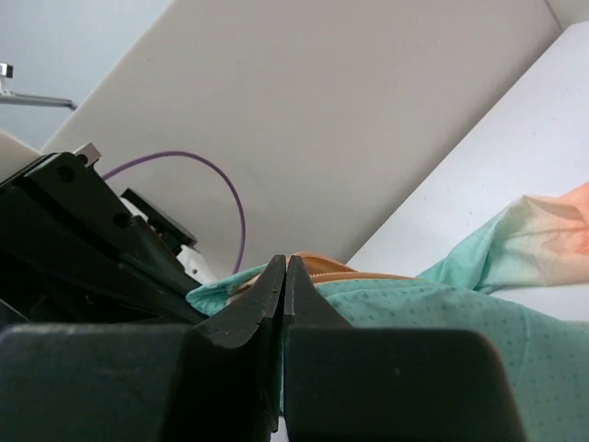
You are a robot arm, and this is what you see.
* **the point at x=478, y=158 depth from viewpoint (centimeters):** 64
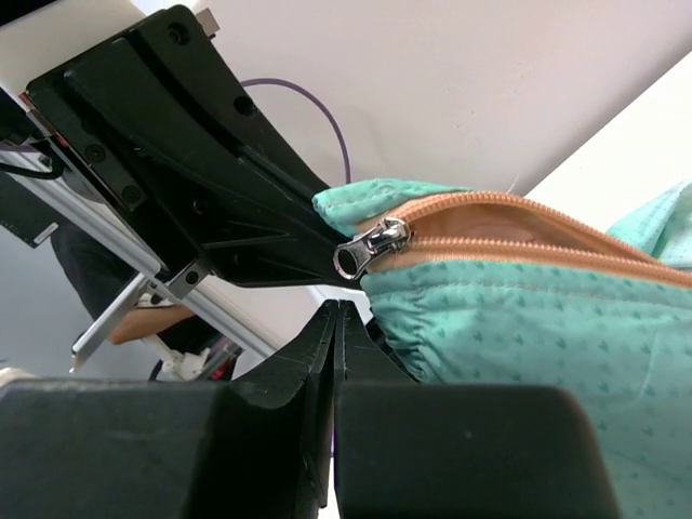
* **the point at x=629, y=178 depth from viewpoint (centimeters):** 54
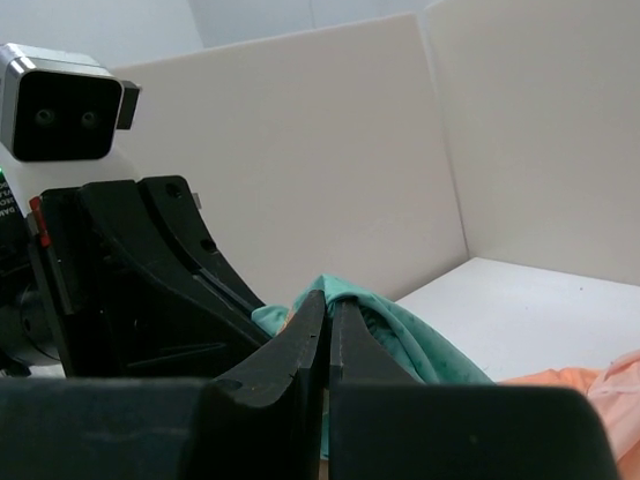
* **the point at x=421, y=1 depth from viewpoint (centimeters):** 88
